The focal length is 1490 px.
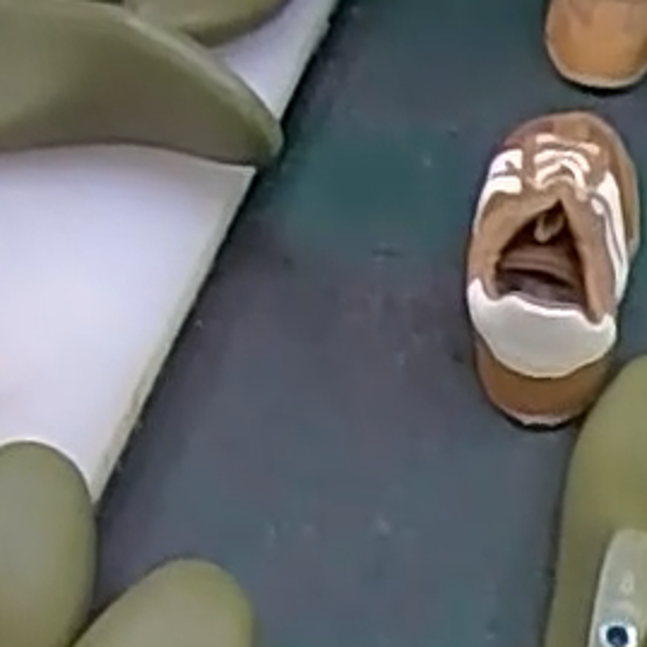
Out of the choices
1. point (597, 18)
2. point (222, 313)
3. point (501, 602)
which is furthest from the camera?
point (597, 18)

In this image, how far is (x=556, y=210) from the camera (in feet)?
2.718

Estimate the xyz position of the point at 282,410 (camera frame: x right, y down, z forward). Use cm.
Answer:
(-2.2, 4.8, 81.8)

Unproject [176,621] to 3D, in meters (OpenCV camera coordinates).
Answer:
(-0.062, 0.126, 0.622)

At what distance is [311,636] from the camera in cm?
74.0

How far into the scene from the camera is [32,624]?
0.625 meters

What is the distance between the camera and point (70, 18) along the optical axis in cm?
83.7

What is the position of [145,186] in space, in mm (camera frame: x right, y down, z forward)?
(-99, -76, 842)

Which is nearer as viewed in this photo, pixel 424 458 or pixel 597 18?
pixel 424 458

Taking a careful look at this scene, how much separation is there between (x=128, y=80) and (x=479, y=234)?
20.9cm

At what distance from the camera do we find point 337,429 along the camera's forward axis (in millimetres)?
815

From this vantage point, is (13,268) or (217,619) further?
(13,268)

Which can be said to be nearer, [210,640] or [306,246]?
[210,640]

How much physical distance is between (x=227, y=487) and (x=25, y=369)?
0.395ft

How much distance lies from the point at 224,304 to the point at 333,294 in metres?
0.064

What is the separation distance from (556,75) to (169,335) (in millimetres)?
358

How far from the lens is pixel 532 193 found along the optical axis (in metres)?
0.834

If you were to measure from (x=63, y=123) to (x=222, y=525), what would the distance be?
10.07 inches

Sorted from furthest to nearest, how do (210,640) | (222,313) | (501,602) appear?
(222,313) > (501,602) > (210,640)

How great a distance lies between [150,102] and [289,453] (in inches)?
8.22

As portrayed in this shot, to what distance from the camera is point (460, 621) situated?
0.746 m

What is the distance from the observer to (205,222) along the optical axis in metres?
0.845

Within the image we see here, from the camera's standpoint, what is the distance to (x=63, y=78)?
843mm
